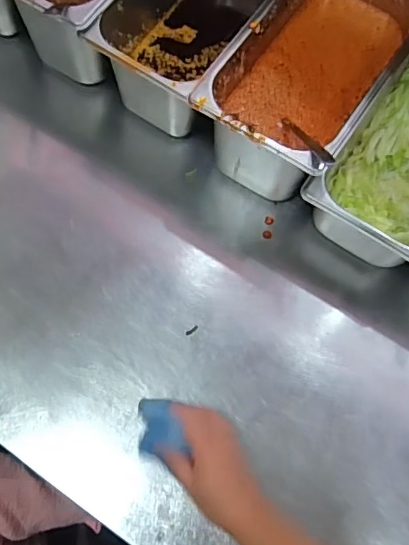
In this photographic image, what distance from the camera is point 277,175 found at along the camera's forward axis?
0.654 m

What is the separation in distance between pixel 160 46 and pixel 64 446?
551 millimetres

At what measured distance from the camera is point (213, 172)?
2.367ft

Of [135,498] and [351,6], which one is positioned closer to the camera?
[135,498]

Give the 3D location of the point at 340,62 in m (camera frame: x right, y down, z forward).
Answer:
(0.170, -0.264, 0.679)

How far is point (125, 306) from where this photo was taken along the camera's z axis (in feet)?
2.058

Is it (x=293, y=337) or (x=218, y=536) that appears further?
(x=293, y=337)

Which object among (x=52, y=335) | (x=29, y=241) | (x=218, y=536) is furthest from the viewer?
(x=29, y=241)

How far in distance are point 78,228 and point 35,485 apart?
382mm

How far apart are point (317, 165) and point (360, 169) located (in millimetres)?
167

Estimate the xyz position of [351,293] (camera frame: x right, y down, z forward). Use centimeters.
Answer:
(19.0, 3.1, 66.1)

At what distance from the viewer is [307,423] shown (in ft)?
1.955

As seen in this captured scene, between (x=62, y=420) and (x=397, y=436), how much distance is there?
1.328 ft

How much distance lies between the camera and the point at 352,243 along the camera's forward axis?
0.655 metres

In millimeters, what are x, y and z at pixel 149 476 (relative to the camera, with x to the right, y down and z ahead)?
(-66, 244, 553)

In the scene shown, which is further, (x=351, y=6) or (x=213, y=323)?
(x=351, y=6)

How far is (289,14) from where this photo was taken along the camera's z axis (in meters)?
0.683

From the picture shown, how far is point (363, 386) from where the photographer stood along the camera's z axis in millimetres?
614

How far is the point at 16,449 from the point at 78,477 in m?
0.082

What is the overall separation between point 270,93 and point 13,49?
42.8 centimetres

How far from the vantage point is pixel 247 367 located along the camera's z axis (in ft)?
2.012

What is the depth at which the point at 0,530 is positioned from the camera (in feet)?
2.080

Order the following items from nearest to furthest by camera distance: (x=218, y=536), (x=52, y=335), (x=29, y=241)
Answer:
(x=218, y=536) → (x=52, y=335) → (x=29, y=241)
